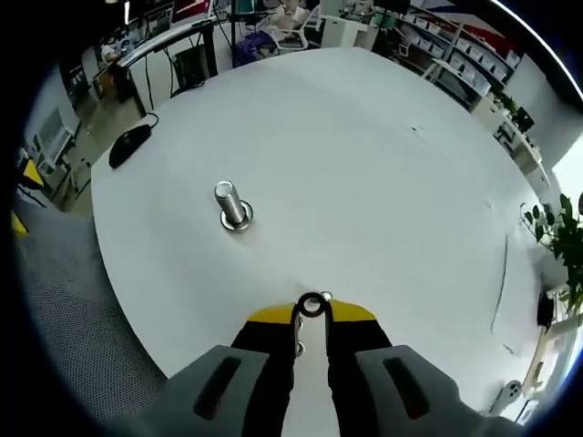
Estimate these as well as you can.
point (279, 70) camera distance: 0.401 meters.
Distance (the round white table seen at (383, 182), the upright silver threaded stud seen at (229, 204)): 0.207 meters.
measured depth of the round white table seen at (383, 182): 0.258 meters.
